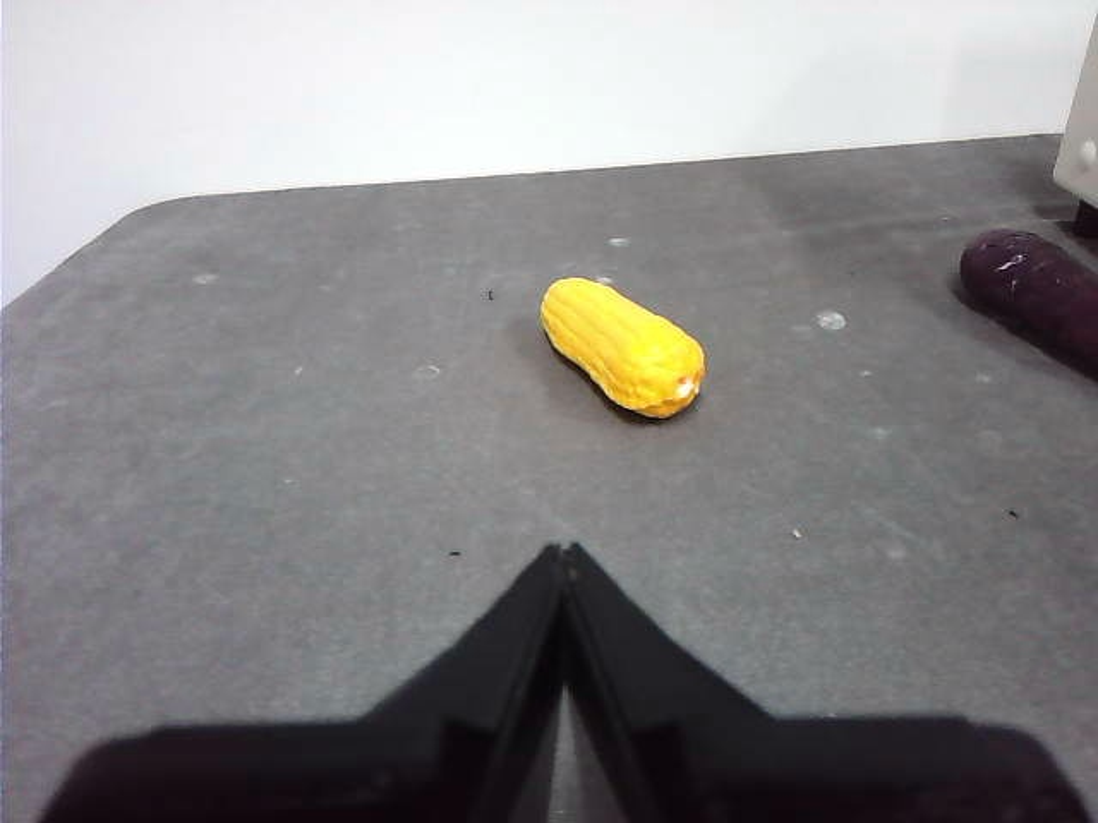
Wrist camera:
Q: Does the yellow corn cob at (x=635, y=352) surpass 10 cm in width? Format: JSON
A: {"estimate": false}
